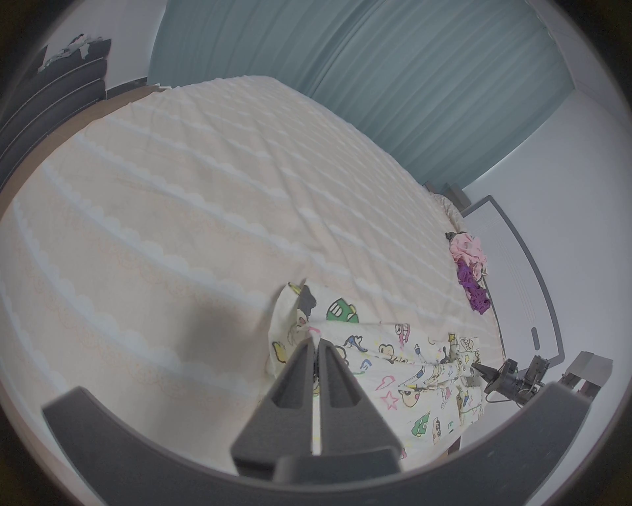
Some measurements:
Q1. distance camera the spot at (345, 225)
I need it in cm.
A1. 29.9 centimeters from the camera.

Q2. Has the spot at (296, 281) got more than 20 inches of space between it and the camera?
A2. No

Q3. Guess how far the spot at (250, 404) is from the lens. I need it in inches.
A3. 4.2 inches or so.

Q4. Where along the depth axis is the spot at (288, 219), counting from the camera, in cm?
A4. 23.0 centimeters.

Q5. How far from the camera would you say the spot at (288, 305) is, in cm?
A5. Maybe 14.3 centimeters.

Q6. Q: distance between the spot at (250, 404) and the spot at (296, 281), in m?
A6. Around 0.130 meters.

